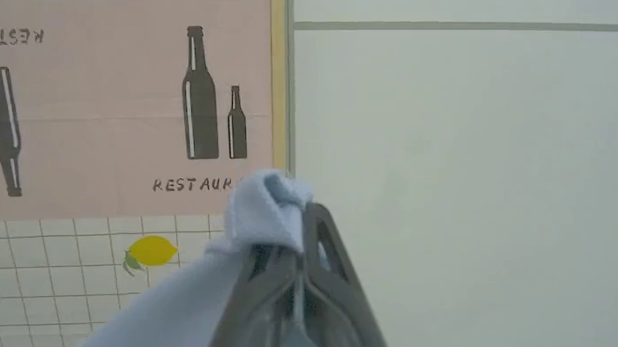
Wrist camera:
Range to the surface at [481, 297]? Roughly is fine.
Approximately 93 cm.
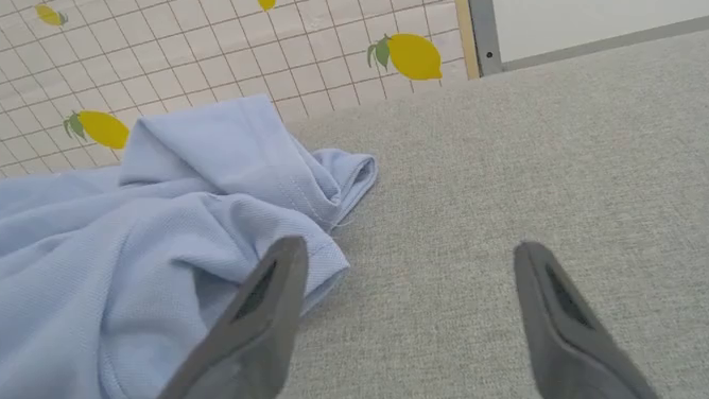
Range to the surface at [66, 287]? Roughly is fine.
Approximately 20 cm.
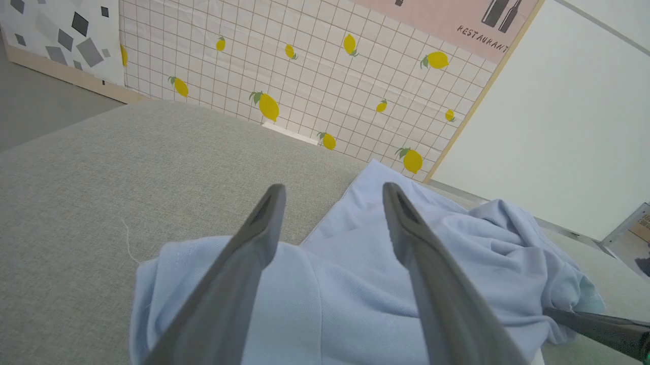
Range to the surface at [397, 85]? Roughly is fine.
Approximately 83 cm.
